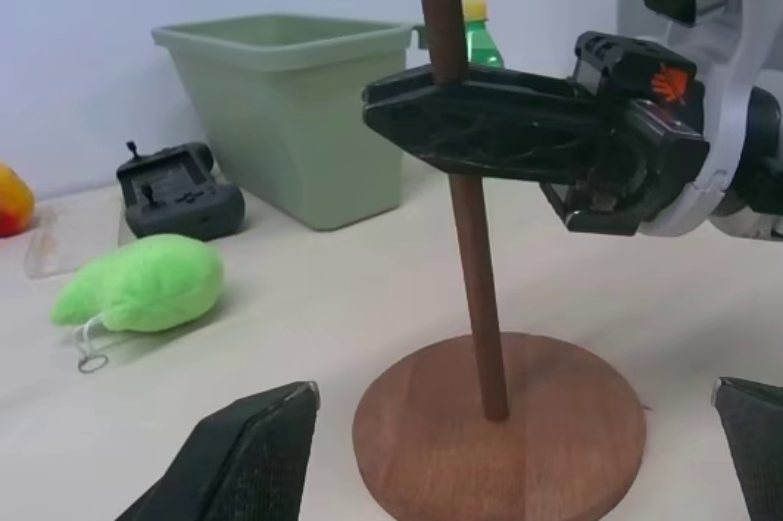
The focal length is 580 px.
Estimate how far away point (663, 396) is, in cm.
30.9
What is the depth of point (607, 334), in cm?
35.5
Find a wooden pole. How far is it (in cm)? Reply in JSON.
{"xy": [474, 258], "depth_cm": 21.5}
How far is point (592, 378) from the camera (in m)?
0.301
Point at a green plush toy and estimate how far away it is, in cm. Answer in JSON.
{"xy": [142, 281], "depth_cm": 34.5}
